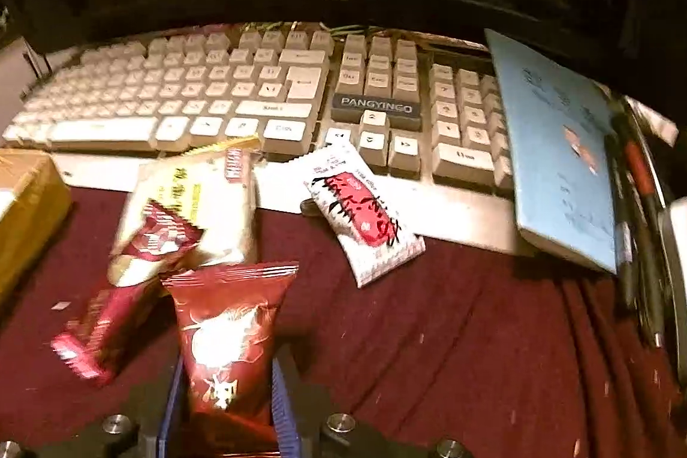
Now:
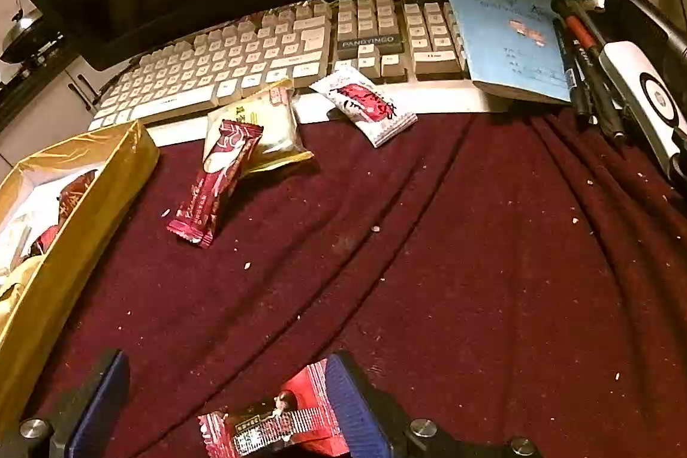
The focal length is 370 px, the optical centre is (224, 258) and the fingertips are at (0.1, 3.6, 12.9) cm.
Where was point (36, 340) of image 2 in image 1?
out of view
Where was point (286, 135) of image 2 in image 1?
[237, 244]
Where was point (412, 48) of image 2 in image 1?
[436, 133]
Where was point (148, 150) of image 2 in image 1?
[56, 199]
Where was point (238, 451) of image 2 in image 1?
out of view
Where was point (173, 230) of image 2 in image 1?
[65, 344]
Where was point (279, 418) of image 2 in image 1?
out of view
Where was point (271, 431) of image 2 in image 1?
out of view
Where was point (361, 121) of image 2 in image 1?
[348, 237]
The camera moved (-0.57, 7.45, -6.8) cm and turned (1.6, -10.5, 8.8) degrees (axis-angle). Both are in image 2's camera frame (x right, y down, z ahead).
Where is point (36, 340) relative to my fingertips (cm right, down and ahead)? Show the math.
Match in image 1: out of view, so can't triangulate
Depth by eye ≈ 21.7 cm
Right of the camera ≈ -12.4 cm
Down from the camera ≈ 5.4 cm
From the fingertips = (right, down, depth) − fingertips = (-12.4, 5.4, 21.7) − (0.1, 3.6, 12.9) = (-12.5, 1.8, 8.8) cm
Between the fingers? no
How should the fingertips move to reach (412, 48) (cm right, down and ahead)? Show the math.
Match in image 1: (436, 133)
Lens distortion: too large to triangulate
Depth by eye ≈ 21.8 cm
Right of the camera ≈ 14.0 cm
Down from the camera ≈ -15.8 cm
From the fingertips = (right, down, depth) − fingertips = (14.0, -15.8, 21.8) − (0.1, 3.6, 12.9) = (13.9, -19.4, 8.9) cm
Between the fingers? no
